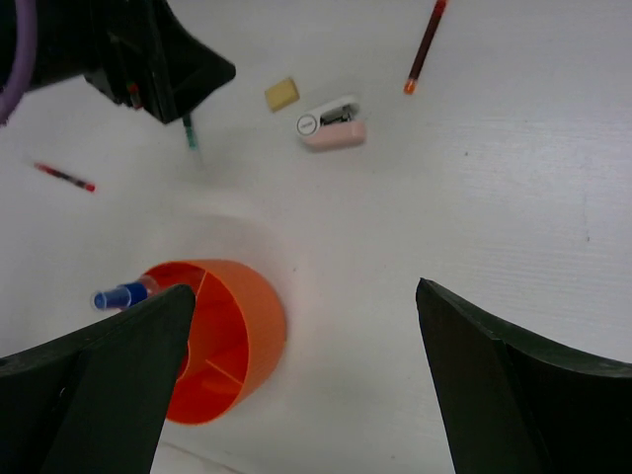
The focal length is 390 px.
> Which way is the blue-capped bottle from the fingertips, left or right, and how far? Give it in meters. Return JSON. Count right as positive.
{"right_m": -0.151}
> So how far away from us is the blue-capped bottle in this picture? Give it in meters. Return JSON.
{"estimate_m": 0.317}
